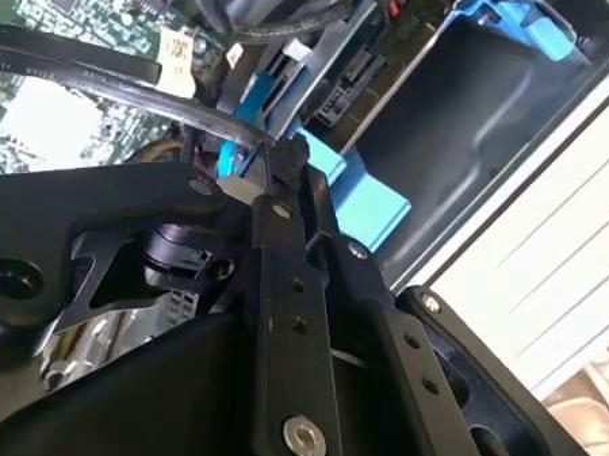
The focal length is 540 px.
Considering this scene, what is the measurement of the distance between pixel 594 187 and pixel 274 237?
339 mm

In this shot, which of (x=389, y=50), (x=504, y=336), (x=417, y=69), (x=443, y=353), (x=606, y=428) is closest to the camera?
(x=443, y=353)

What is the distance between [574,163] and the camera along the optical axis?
1.202 feet

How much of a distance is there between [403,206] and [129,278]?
11.7 cm

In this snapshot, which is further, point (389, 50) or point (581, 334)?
point (581, 334)

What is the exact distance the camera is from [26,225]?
7.4 centimetres

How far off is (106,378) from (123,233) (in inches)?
1.24

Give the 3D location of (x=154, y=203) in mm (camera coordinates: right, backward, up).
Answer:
(-27, -95, 4)

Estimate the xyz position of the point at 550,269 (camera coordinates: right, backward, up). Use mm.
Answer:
(180, -407, -31)

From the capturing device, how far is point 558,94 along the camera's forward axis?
18.6cm

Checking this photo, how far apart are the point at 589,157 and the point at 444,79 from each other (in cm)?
16.2

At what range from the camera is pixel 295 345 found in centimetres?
8.0

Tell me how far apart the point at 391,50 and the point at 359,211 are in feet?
0.188

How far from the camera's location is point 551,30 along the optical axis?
16.3 centimetres

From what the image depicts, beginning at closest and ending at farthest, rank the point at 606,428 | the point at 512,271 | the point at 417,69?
the point at 417,69 < the point at 512,271 < the point at 606,428

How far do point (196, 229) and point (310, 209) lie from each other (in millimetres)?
41

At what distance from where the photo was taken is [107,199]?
0.293ft

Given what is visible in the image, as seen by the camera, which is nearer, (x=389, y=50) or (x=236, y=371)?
(x=236, y=371)

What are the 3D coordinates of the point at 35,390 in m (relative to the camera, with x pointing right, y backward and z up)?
(-0.034, -0.066, -0.021)

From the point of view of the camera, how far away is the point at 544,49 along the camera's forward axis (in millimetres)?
169

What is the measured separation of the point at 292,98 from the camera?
196 mm

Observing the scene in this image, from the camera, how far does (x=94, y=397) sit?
6.4 centimetres

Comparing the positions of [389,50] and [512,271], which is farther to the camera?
[512,271]
